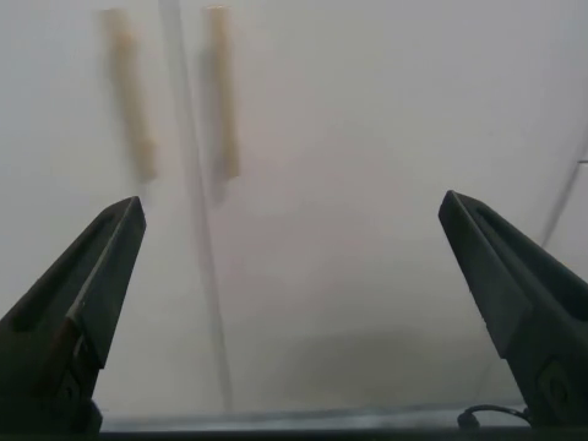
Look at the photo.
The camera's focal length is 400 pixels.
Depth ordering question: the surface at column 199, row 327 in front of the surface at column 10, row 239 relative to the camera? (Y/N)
N.
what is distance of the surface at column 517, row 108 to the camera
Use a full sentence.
The image puts the surface at column 517, row 108 at a depth of 0.388 m.
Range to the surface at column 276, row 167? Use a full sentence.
The surface at column 276, row 167 sits 0.388 m from the camera.
